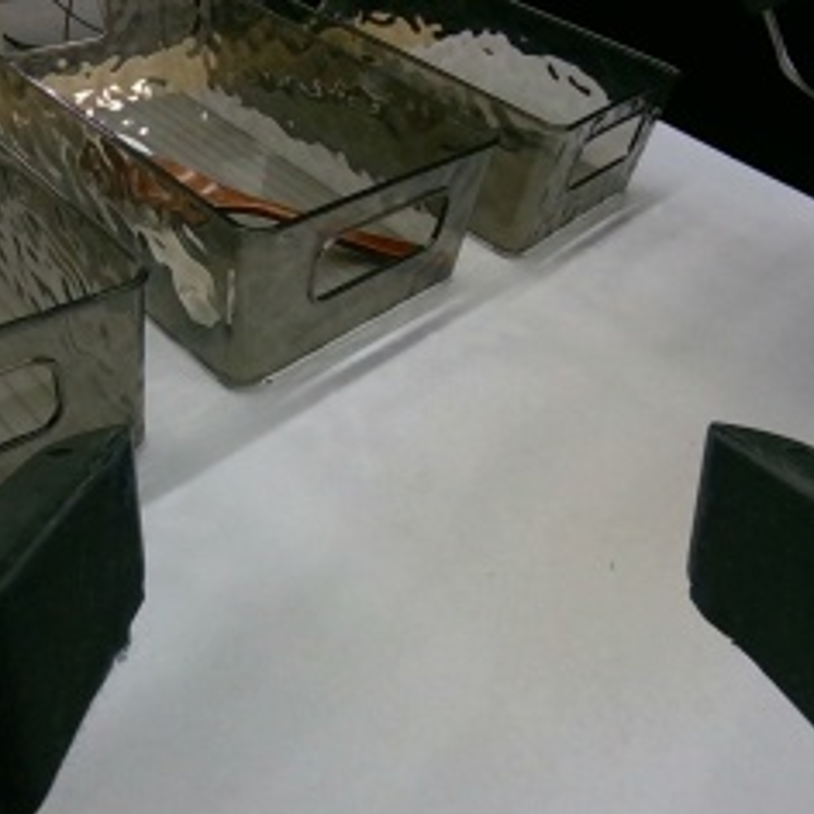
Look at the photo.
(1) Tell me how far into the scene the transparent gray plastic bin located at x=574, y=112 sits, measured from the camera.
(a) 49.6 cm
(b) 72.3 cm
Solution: (a)
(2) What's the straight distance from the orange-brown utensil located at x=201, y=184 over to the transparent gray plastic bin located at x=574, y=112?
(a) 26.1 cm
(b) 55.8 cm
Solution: (a)
